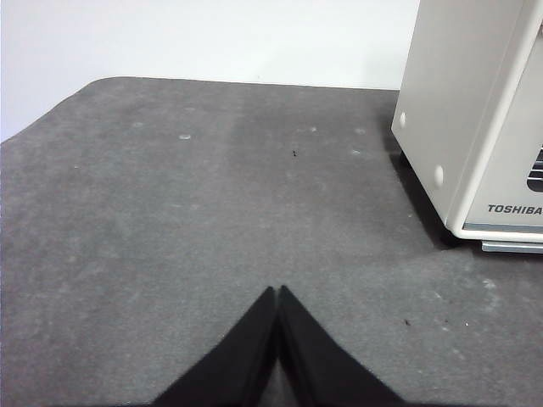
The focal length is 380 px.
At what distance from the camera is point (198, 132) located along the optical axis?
51.6 cm

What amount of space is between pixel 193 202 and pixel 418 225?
215 mm

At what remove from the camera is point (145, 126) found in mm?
525

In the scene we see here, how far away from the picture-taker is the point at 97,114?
55.3 cm

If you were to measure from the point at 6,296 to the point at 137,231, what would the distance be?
0.335 feet

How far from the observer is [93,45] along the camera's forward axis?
66.8 centimetres

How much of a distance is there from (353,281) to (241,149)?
0.807ft

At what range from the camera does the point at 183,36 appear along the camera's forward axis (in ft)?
2.160

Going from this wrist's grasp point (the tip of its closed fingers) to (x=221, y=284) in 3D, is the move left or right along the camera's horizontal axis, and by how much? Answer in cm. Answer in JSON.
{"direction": "left", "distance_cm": 4.3}

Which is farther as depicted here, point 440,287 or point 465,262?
point 465,262

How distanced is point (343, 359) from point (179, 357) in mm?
183

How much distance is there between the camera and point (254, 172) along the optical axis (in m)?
0.433

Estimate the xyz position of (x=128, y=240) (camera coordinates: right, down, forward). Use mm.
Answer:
(-126, 31, 326)

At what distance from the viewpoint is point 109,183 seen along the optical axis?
399 mm

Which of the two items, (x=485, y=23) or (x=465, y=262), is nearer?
(x=485, y=23)

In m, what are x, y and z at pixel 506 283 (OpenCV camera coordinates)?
(0.177, 0.062, 0.301)

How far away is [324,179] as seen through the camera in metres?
0.426

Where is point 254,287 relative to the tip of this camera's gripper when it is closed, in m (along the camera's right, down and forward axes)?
(-0.018, 0.033, 0.163)

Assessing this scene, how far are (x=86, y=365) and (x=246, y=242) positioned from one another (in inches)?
5.77

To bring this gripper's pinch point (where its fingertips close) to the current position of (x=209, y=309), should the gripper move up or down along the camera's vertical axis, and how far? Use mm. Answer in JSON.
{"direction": "down", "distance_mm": 44}

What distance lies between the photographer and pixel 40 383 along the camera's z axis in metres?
0.218

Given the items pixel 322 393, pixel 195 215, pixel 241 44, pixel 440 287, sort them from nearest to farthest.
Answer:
pixel 322 393 → pixel 440 287 → pixel 195 215 → pixel 241 44

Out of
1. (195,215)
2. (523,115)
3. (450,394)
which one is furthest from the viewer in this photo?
(195,215)

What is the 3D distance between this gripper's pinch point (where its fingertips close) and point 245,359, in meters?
0.044

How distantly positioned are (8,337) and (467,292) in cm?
31.7

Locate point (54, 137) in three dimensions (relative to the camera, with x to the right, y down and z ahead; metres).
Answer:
(-0.279, -0.083, 0.484)
